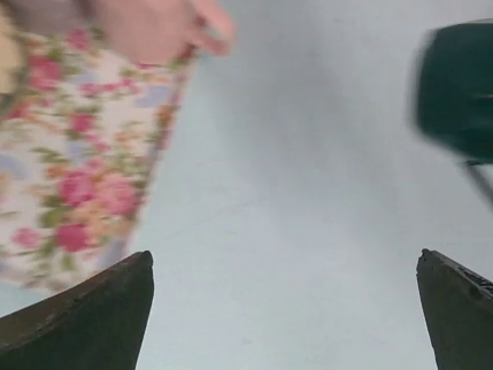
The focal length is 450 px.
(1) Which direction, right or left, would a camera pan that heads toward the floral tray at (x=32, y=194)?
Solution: Left.
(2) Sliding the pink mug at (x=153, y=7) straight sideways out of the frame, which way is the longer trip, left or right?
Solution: Right.
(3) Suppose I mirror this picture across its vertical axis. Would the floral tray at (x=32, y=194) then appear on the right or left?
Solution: Right.
